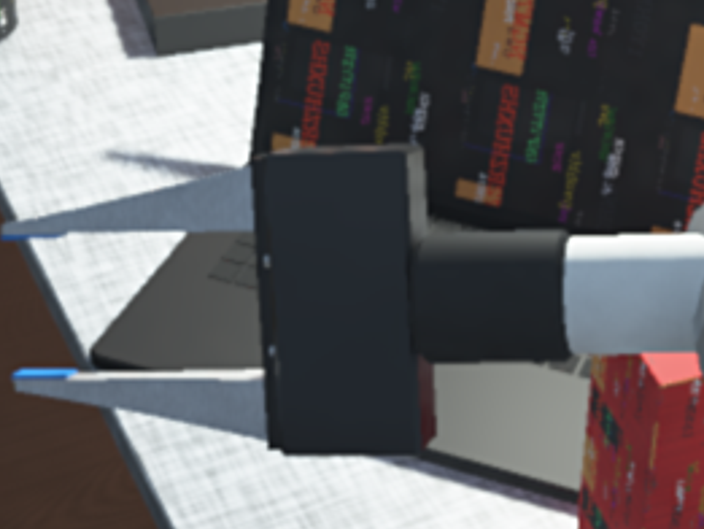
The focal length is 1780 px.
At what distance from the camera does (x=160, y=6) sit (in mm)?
1360

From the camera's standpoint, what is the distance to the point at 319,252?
65.5 cm

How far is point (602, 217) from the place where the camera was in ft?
3.81

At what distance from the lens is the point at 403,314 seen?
2.134 ft

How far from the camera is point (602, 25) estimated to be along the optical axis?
1126 millimetres

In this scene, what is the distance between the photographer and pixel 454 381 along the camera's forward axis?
1065 millimetres

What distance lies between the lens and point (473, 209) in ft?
3.92

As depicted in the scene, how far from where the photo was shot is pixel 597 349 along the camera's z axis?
2.085 ft

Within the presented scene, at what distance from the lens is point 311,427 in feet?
2.18
